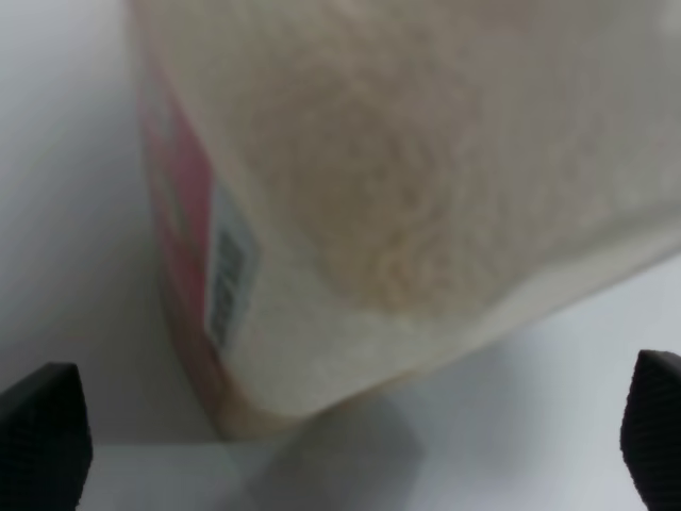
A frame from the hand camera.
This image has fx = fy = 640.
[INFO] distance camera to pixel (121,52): 0.21 m
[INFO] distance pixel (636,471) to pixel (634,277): 0.12 m
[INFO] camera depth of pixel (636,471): 0.12 m
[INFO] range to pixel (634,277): 0.23 m
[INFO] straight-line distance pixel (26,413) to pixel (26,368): 0.07 m
